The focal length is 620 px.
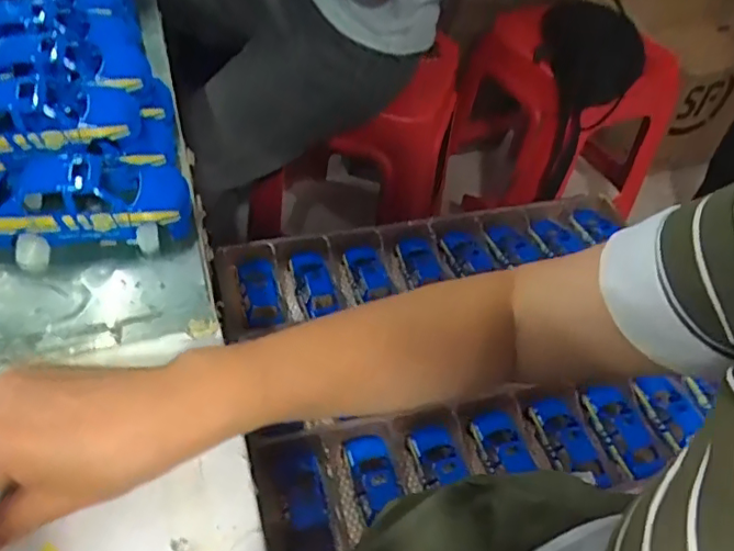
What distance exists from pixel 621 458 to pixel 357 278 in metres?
0.417

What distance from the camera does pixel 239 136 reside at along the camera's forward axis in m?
0.960

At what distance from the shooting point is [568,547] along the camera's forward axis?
419mm

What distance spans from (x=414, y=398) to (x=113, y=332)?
0.592 ft

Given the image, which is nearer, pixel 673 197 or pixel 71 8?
pixel 71 8

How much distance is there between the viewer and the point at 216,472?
12.16 inches

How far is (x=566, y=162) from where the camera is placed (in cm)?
143.0

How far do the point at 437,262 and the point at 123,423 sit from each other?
0.727 m

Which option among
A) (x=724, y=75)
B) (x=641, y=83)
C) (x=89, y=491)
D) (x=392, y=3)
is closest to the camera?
(x=89, y=491)

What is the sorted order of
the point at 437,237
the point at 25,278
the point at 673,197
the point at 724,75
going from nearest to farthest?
the point at 25,278, the point at 437,237, the point at 724,75, the point at 673,197

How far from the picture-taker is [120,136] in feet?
1.370

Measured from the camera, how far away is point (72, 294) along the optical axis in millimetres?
377

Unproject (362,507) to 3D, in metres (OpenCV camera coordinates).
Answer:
(-0.005, 0.256, 0.684)

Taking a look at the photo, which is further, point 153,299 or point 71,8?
point 71,8

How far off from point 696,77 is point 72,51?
64.46 inches

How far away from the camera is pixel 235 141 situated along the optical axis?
3.143ft

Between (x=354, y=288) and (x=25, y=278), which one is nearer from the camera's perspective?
(x=25, y=278)

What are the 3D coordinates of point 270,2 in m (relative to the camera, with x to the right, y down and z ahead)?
(-0.155, -0.439, 0.996)

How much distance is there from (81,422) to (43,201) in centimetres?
22.3

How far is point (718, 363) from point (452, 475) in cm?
47.1

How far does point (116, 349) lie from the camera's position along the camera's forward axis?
0.357 m

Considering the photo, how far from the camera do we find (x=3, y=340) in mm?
349

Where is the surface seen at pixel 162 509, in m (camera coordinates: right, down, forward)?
(-0.098, 0.112, 0.296)
